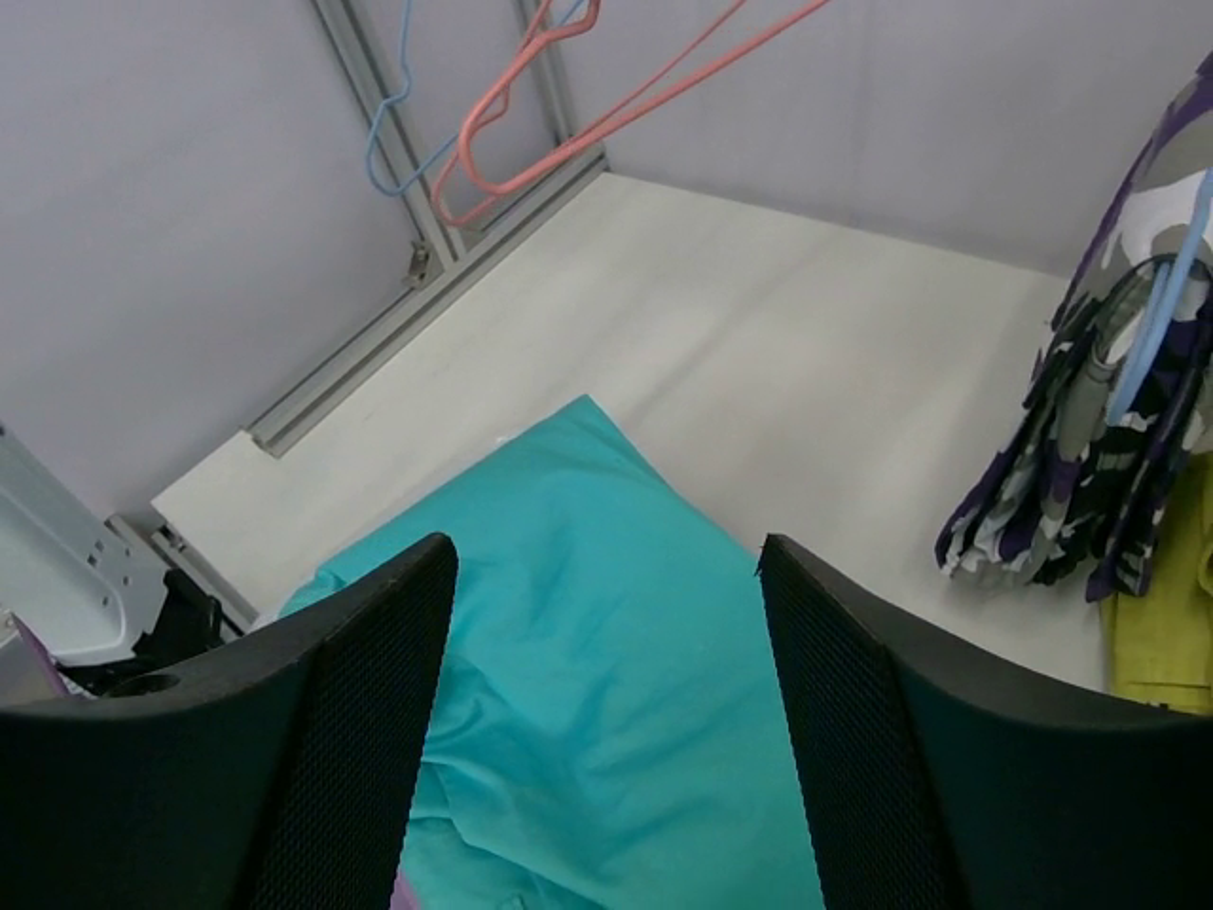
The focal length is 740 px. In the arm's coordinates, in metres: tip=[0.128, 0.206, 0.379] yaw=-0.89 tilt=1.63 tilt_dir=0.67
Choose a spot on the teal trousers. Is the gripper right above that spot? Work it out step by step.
Teal trousers: pixel (607, 721)
Where the gripper would land: (741, 859)
Gap right in the picture ≈ -0.063 m
Gap up in the picture ≈ 0.073 m
Picture right, in the arm's axes = (cos(yaw), sin(yaw)) = (cos(-0.89), sin(-0.89)) = (0.629, -0.777)
Picture up, in the arm's axes = (-sin(yaw), cos(yaw)) = (0.777, 0.629)
Move = gap right × picture right + gap up × picture up = -0.063 × (0.629, -0.777) + 0.073 × (0.777, 0.629) = (0.017, 0.095) m
Goal = tip + move = (0.128, 0.206) + (0.017, 0.095) = (0.145, 0.301) m
Distance to move = √(0.017² + 0.095²) = 0.097 m
Lined up (within 0.02 m)? 0.097 ≥ 0.02, so no
